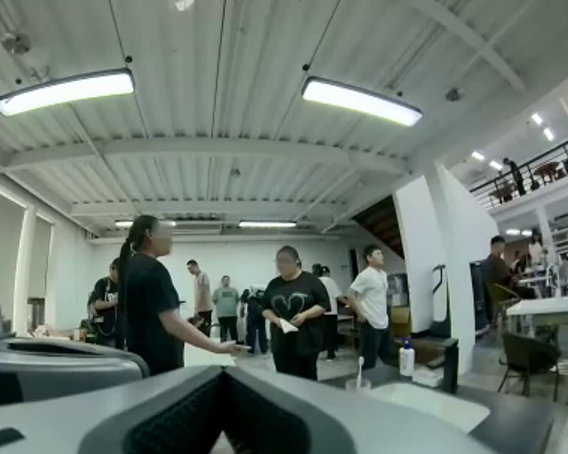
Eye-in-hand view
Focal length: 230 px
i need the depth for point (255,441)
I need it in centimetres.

Roughly 7.2 cm

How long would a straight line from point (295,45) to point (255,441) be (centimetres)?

Roughly 195.3 cm

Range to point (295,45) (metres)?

Roughly 1.440 m

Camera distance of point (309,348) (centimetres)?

Roughly 146.4 cm

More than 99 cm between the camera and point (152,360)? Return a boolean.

False

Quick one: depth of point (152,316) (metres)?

Roughly 0.672 m

